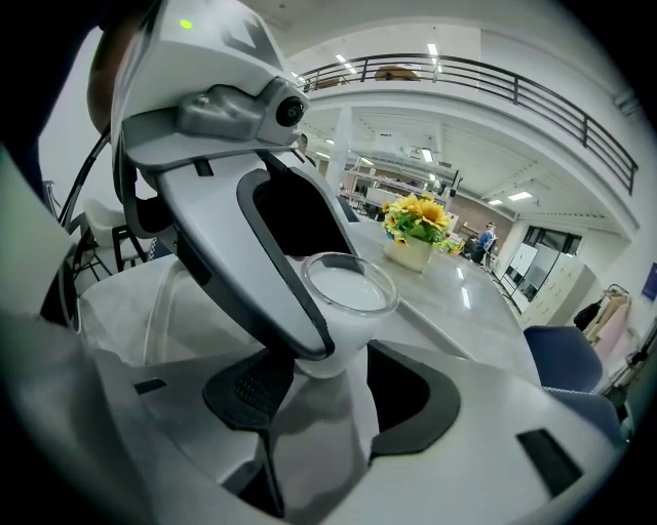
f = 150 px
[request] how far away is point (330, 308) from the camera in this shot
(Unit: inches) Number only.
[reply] 3.2
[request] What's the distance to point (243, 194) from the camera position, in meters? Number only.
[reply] 0.065
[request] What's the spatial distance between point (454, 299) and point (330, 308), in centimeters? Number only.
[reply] 34.3
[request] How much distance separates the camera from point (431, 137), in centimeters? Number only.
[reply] 242.9
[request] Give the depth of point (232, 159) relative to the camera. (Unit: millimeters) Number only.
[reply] 64
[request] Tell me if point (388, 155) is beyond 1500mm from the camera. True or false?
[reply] true
